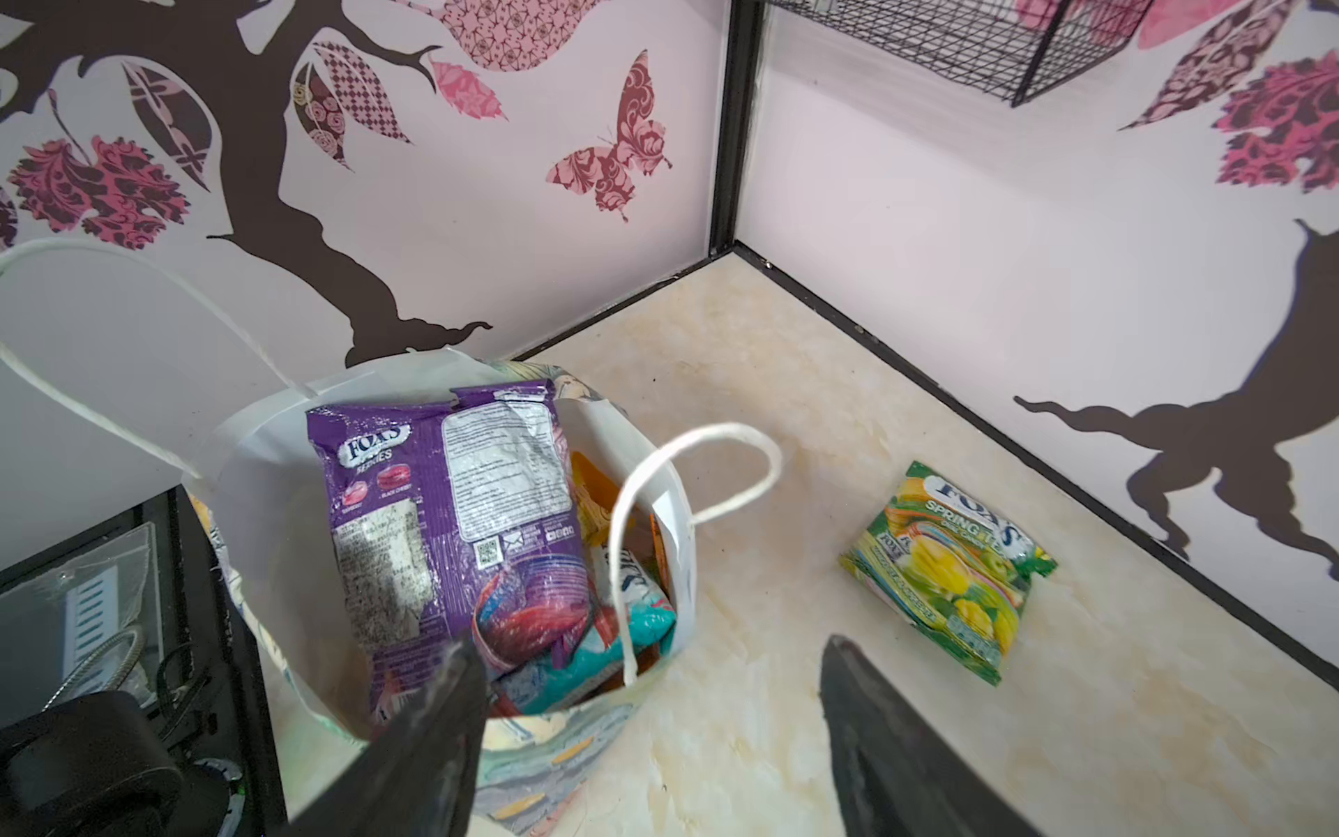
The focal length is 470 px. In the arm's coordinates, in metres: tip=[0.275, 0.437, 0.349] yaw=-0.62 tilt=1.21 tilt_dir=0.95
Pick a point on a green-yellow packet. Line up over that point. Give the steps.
Green-yellow packet: pixel (949, 573)
Spot straight below the gripper: (651, 800)
Offset right in the picture ≈ 0.257 m
Offset up in the picture ≈ 0.136 m
Picture right, in the arm's axes = (cos(yaw), sin(yaw)) = (cos(-0.62), sin(-0.62)) = (0.814, -0.581)
Picture up, in the arm's axes = (-sin(yaw), cos(yaw)) = (0.581, 0.814)
Move = offset right × picture right + offset up × picture up = 0.257 × (0.814, -0.581) + 0.136 × (0.581, 0.814) = (0.288, -0.039) m
Goal = tip + move = (0.275, 0.437) + (0.288, -0.039) = (0.563, 0.398) m
Length of the move = √(0.288² + (-0.039)²) = 0.291 m
Lined up before the move (within 0.02 m)? 0.291 ≥ 0.02, so no
